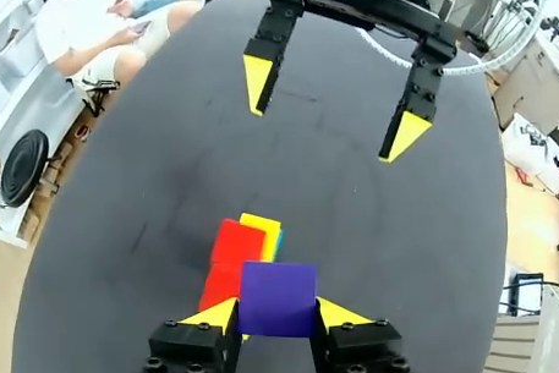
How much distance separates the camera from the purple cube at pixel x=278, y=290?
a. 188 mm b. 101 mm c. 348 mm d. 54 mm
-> b
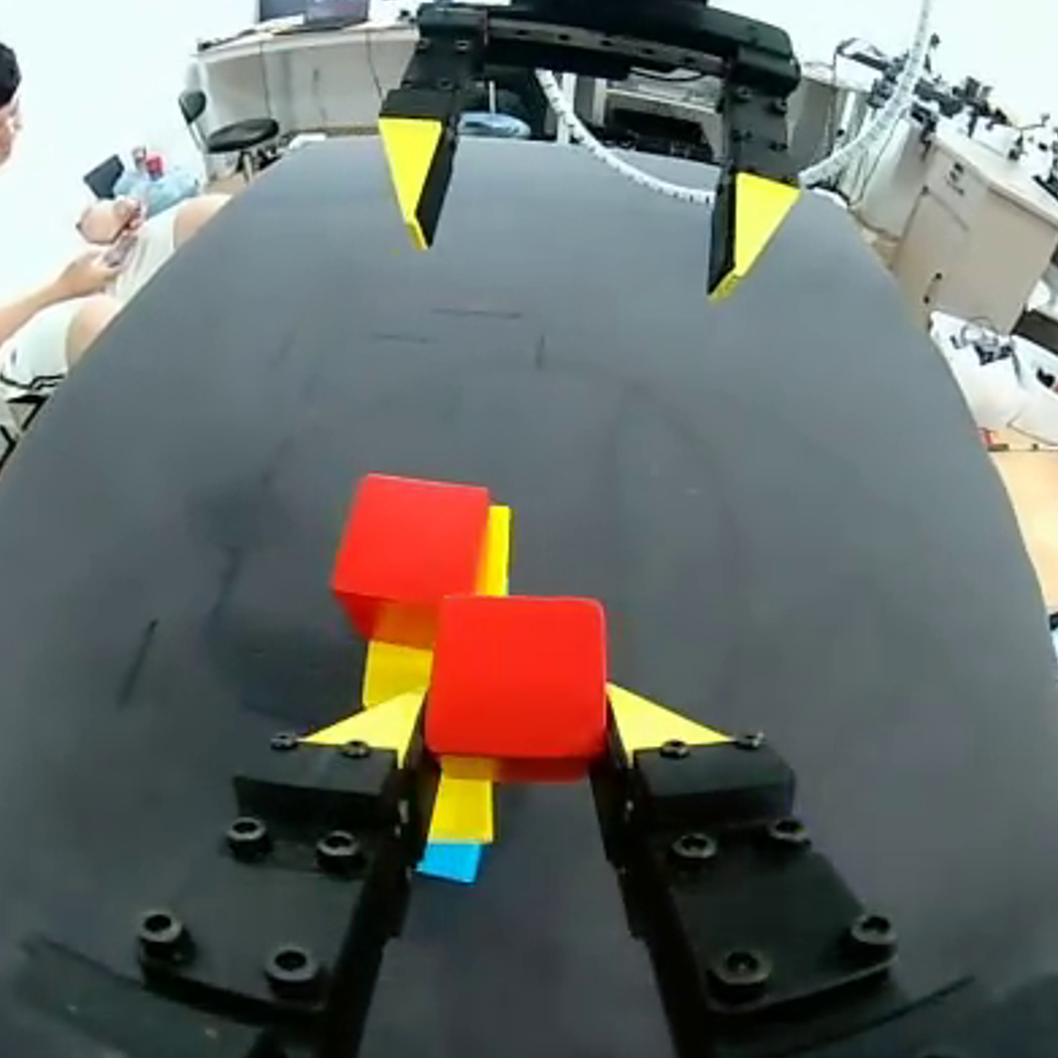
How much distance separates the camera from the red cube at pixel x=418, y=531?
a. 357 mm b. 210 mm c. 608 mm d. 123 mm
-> d
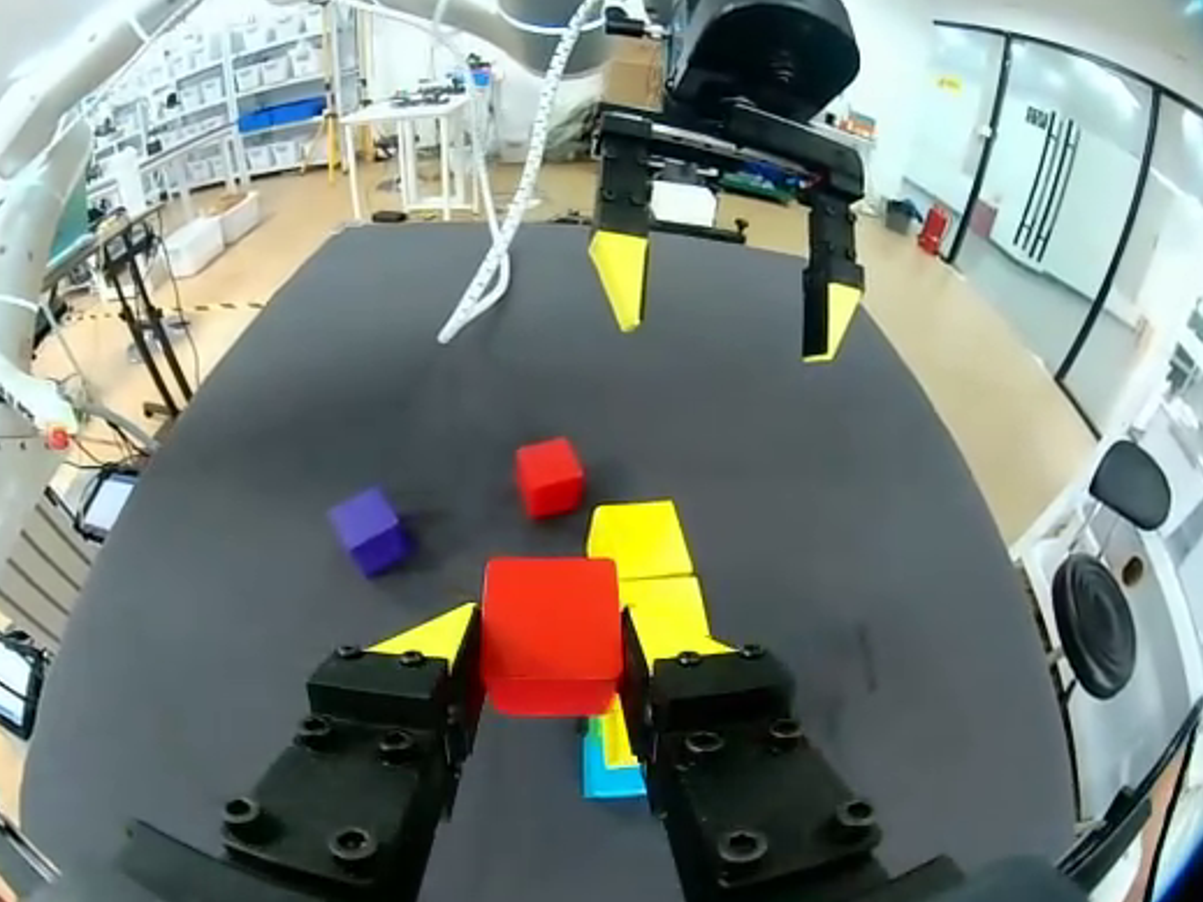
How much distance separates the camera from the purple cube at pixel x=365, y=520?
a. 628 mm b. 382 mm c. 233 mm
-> c
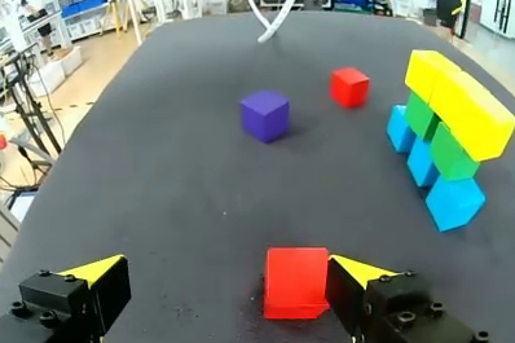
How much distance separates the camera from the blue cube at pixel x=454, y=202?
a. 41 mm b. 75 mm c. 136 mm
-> c
